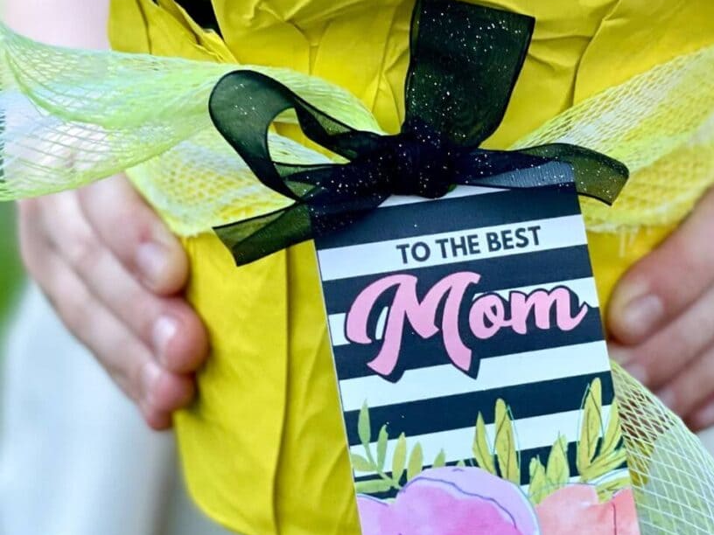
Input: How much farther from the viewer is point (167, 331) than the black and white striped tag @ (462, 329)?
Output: 6.2 cm.
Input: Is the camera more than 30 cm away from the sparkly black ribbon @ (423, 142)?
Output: Yes.
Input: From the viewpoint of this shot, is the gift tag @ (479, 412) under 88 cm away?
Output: Yes.
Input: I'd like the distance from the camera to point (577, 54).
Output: 41.7 cm.
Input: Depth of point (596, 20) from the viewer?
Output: 41.1 cm.
